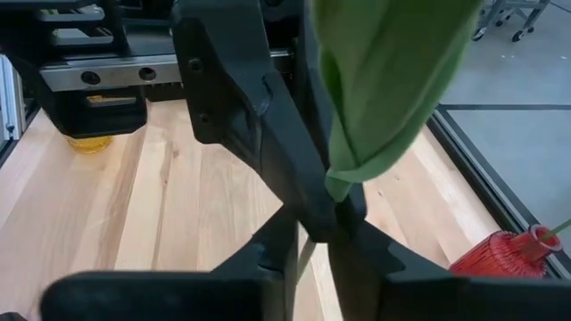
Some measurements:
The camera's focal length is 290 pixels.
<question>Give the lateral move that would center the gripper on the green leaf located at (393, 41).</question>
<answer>Right by 0.010 m.</answer>
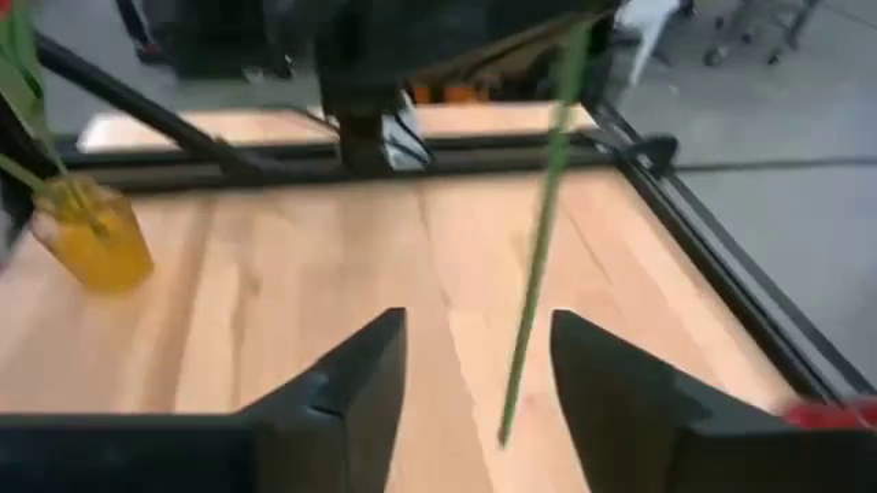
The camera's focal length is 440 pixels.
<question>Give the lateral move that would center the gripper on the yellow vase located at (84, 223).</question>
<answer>Left by 0.317 m.</answer>
